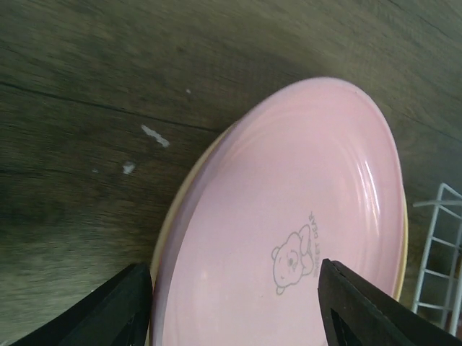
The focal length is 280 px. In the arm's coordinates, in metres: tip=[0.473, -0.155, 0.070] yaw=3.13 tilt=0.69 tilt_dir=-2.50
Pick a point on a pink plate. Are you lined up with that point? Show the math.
Pink plate: pixel (299, 187)
Spot straight below the gripper: (189, 250)
Gap right in the image ≈ 0.072 m
Gap up in the image ≈ 0.024 m
Image right, in the arm's axes = (cos(yaw), sin(yaw)) = (cos(3.13), sin(3.13)) = (-1.000, 0.012)
Image up, in the arm's axes = (-sin(yaw), cos(yaw)) = (-0.012, -1.000)
Move = gap right × image right + gap up × image up = 0.072 × (-1.000, 0.012) + 0.024 × (-0.012, -1.000) = (-0.072, -0.023) m
Goal = tip + move = (0.473, -0.155) + (-0.072, -0.023) = (0.401, -0.178) m
Length of the move = √((-0.072)² + (-0.023)²) = 0.076 m
Lined up (within 0.02 m)? 0.076 ≥ 0.02, so no
